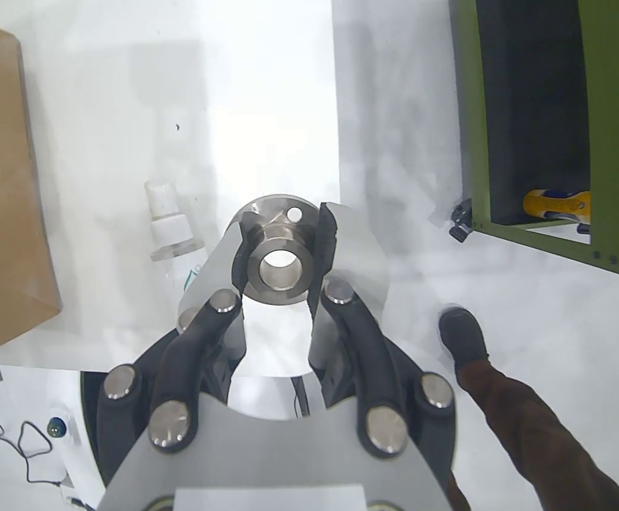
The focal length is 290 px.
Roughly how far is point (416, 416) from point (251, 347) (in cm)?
18.5

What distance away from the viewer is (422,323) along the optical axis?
87.9cm

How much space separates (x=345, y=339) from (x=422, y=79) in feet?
2.77

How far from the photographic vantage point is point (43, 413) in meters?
1.00

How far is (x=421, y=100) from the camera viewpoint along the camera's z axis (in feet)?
2.40

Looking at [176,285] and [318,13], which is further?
[176,285]

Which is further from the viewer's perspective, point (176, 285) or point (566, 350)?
point (566, 350)

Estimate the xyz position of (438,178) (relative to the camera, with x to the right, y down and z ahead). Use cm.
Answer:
(34.3, -20.6, 77.8)

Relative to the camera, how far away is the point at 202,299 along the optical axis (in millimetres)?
90

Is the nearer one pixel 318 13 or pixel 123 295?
pixel 318 13

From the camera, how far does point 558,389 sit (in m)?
0.92

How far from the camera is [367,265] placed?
0.10 meters

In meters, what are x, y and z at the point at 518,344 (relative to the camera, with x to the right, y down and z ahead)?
(0.619, 0.267, 0.896)

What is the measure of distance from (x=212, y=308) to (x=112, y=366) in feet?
0.79

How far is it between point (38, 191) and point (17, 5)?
15.0 cm

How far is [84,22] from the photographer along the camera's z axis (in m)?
0.18

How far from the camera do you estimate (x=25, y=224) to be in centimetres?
20.1
